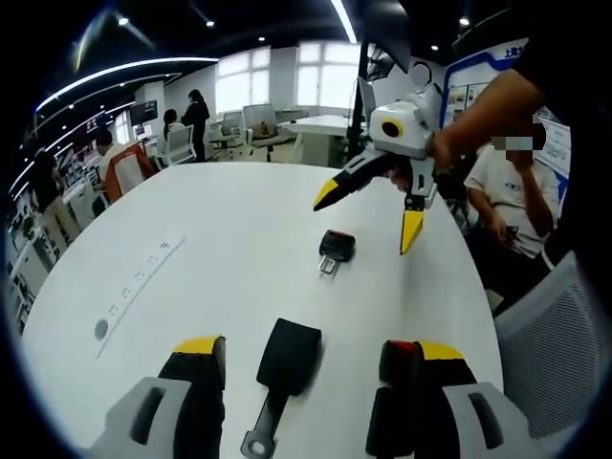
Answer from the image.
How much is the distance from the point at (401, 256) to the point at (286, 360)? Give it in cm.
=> 25.2
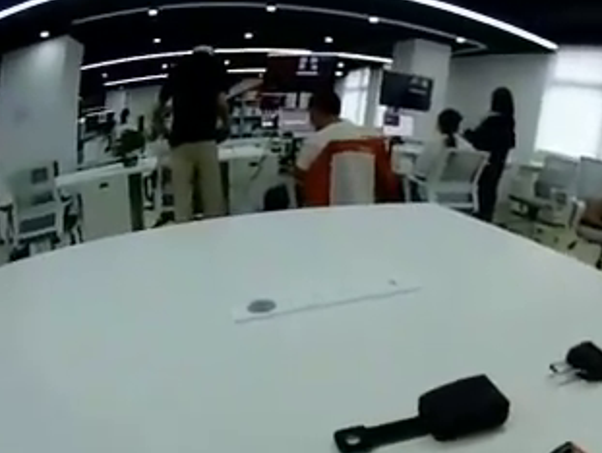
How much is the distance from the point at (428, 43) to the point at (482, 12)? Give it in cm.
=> 176.1
